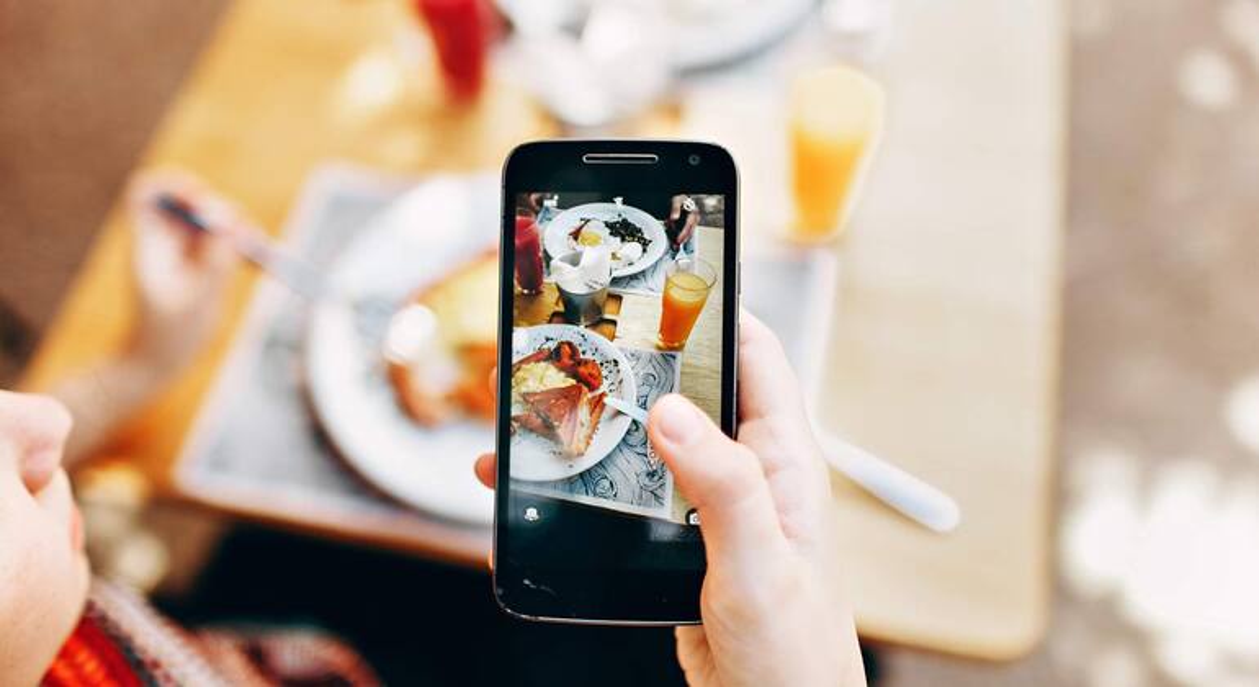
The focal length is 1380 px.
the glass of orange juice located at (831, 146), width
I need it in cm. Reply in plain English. About 5.9 cm across.
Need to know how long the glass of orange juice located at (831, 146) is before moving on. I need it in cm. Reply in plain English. It's 12.9 cm long.
